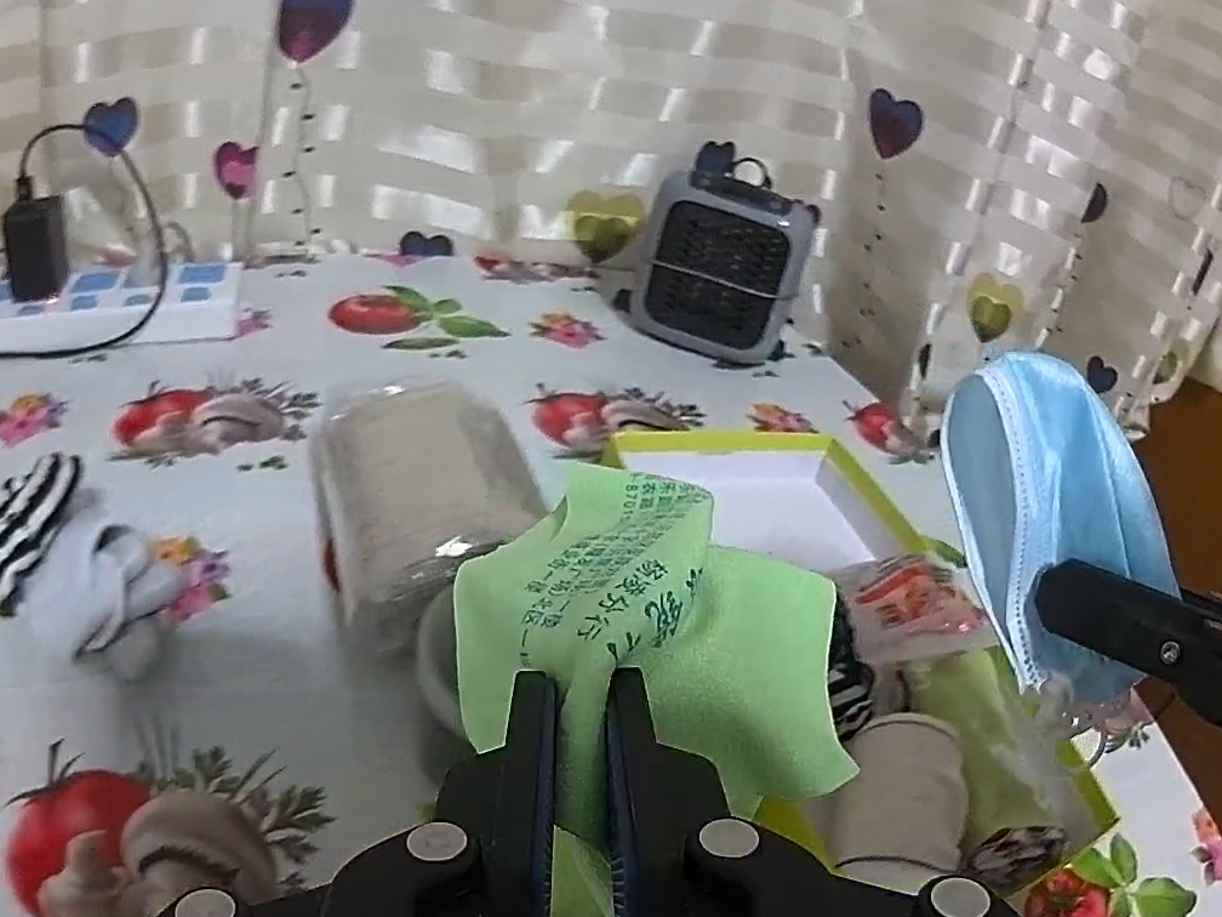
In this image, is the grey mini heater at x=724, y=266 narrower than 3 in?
Nope.

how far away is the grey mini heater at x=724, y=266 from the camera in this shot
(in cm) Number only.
51.2

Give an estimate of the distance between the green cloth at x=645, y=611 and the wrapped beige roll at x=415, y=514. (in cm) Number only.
15.3

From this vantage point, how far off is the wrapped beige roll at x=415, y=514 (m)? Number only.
0.265

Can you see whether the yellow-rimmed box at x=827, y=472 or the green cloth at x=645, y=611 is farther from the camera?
yellow-rimmed box

